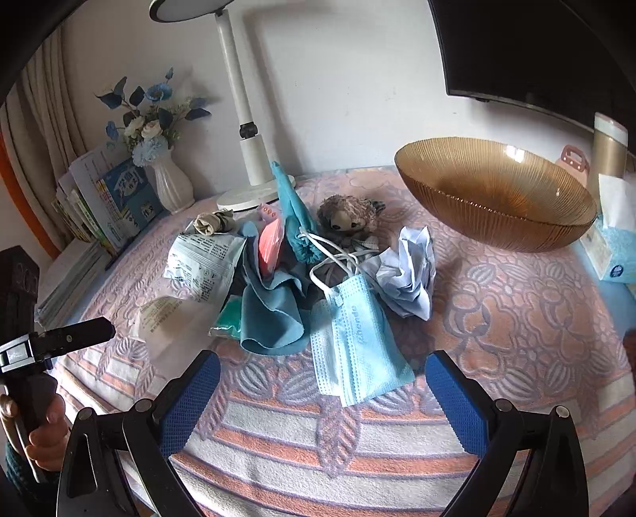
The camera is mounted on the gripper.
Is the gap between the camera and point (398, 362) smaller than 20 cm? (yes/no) yes
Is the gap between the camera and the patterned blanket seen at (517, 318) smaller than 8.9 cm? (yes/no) no
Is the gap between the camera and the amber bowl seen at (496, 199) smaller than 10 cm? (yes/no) no
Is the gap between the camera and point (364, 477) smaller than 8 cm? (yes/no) no
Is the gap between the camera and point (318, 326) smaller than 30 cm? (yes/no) yes
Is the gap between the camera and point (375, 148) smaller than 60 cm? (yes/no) yes
